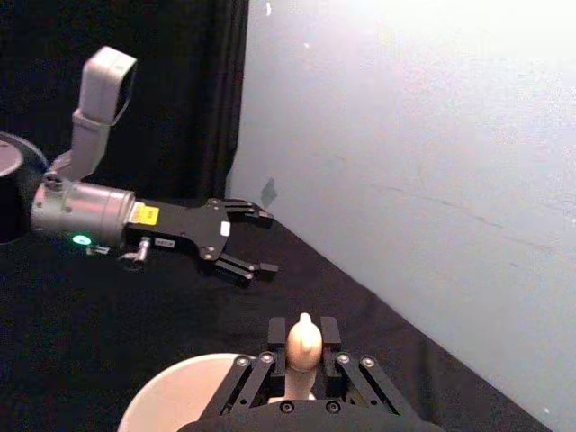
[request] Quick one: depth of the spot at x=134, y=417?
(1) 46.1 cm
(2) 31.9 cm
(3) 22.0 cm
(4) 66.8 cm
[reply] (3)
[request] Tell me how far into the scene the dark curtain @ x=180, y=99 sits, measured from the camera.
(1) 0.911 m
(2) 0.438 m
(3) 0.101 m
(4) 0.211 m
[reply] (1)
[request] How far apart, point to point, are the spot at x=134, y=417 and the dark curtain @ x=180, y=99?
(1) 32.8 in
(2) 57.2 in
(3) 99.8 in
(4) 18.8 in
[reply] (1)
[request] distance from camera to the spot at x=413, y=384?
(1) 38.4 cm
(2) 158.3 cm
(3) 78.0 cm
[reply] (1)
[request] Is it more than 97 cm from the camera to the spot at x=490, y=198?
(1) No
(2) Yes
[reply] (1)
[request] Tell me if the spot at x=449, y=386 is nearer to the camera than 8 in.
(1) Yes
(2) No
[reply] (2)
